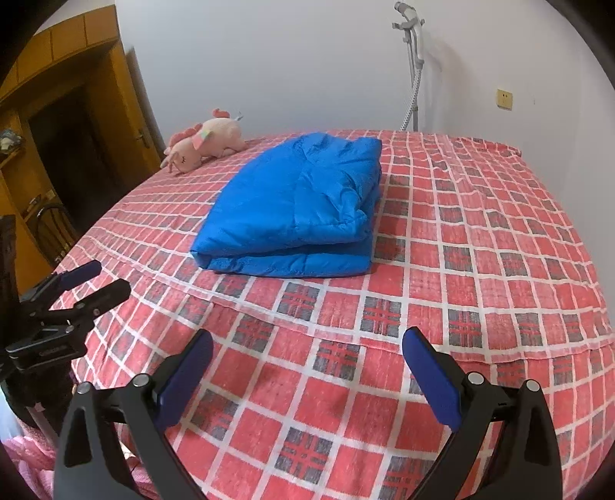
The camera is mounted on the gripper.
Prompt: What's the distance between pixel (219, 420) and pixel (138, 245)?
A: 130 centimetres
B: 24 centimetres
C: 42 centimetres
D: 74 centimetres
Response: C

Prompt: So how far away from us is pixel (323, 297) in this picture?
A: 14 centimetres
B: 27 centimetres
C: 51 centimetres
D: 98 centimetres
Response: B

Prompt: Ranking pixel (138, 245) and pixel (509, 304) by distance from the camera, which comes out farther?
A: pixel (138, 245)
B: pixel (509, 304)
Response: A

